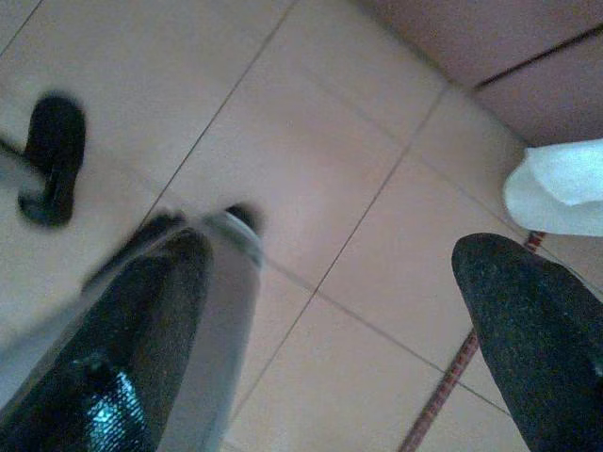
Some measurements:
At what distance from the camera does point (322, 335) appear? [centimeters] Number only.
65.5
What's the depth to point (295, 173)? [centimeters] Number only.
62.4
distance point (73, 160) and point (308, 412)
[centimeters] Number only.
55.7
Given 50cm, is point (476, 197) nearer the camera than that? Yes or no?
no
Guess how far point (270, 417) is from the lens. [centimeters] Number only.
64.6
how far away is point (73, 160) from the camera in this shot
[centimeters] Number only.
57.2
